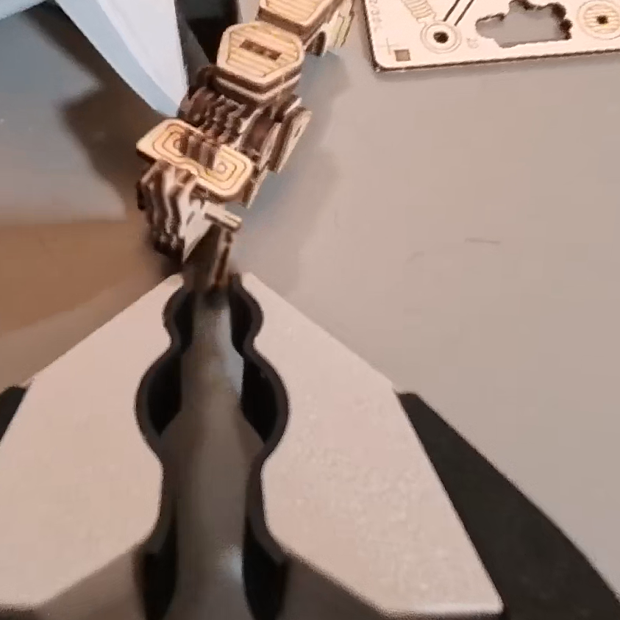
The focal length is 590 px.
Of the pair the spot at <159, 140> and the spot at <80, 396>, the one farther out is the spot at <159, 140>.
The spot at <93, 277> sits 0.15 m from the camera.
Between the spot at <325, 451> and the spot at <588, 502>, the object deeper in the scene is the spot at <588, 502>.
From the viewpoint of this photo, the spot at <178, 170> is 0.12 m away.
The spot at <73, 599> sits 0.06 m from the camera.
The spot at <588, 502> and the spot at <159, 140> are 0.13 m apart.
